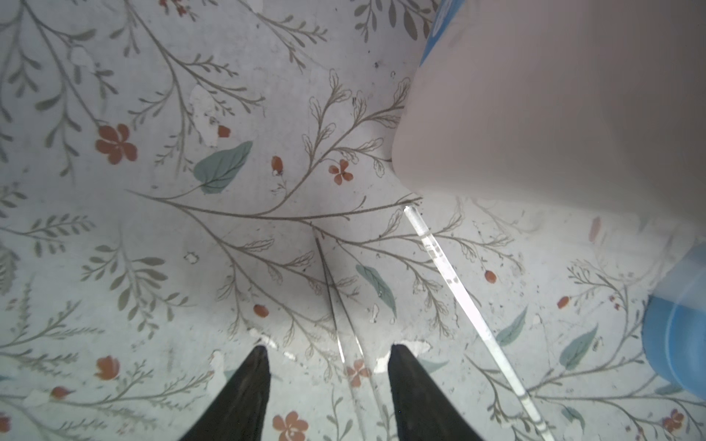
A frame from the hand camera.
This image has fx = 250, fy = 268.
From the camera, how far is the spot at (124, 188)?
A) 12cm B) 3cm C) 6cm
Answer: A)
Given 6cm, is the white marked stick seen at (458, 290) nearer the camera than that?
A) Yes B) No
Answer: B)
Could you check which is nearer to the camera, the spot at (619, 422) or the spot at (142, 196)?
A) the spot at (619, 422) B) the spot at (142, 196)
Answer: B)
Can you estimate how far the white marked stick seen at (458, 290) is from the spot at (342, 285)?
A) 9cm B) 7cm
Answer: B)
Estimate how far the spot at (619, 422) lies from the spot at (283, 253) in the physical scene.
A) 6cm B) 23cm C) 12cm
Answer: B)
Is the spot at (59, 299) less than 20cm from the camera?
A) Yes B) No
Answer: A)
